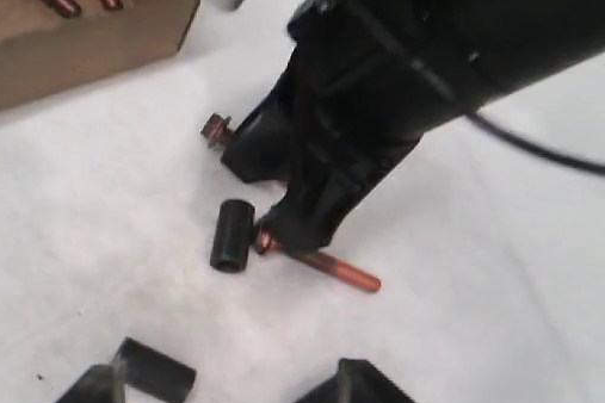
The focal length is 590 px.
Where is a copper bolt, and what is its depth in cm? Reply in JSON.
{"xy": [322, 262], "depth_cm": 30.7}
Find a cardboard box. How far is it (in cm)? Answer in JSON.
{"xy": [30, 54], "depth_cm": 27.3}
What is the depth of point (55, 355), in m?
0.25
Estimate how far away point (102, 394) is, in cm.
10.0
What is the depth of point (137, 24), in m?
0.30
